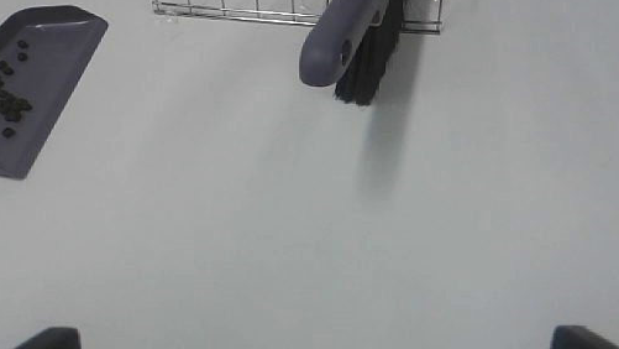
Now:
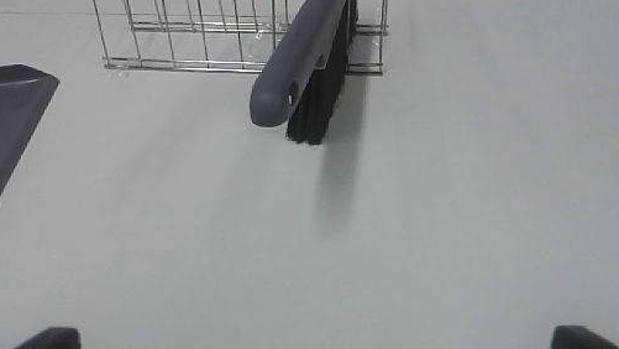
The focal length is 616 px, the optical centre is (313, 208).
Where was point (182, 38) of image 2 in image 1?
out of view
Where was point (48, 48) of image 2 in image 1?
out of view
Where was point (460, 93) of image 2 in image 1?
[521, 58]
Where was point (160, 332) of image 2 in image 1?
[196, 287]
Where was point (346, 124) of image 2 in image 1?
[397, 85]
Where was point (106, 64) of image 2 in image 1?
[156, 9]
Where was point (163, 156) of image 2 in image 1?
[208, 108]
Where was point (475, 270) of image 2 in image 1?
[522, 248]
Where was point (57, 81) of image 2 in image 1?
[106, 24]
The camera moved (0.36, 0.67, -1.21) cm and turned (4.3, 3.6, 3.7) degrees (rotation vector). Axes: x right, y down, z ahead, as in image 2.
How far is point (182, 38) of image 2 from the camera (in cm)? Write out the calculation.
Same point in image 1: out of view, so can't triangulate
Depth: about 68.9 cm
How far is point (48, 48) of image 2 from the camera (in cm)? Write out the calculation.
Same point in image 1: out of view, so can't triangulate
Depth: about 67.9 cm
